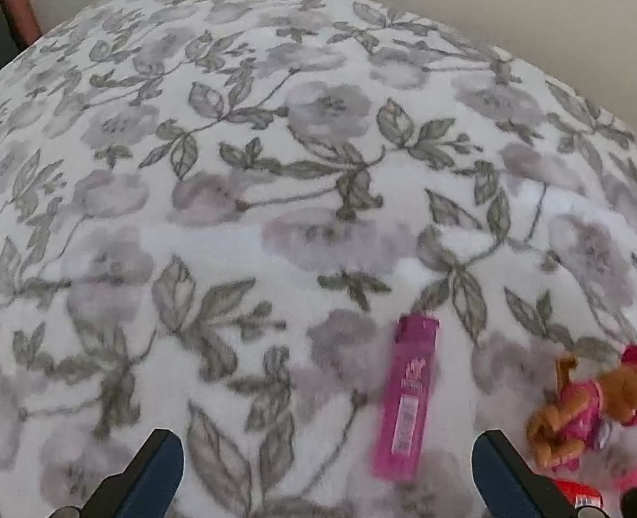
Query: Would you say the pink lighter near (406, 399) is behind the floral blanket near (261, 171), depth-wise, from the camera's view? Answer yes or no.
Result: no
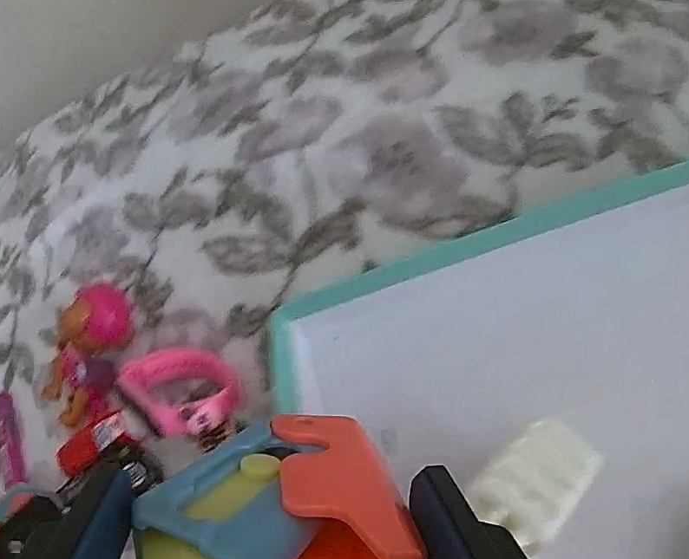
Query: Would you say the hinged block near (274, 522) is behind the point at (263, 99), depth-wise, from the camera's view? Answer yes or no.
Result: no
